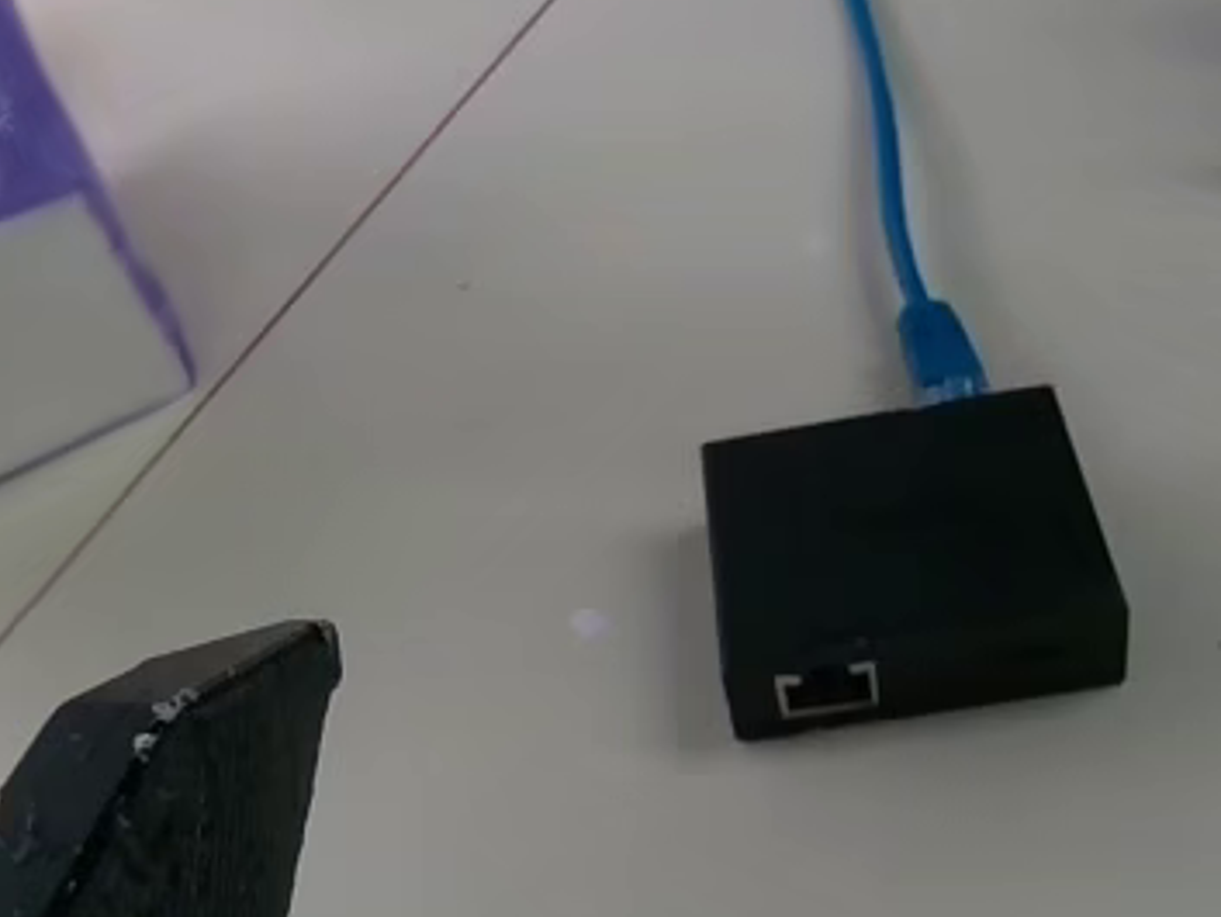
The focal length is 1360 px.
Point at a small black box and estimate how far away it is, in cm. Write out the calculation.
Pixel: (911, 562)
Edges: (717, 591), (1100, 532)
Span in the image = sqrt((1100 - 717)**2 + (591 - 532)**2) = 388 px
Actual span ~ 5.2 cm
Depth = focal length * actual span / span in the image = 1360 * 5.2 / 388 = 18.2 cm
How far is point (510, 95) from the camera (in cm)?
29.8
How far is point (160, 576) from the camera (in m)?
0.229
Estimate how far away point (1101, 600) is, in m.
0.177
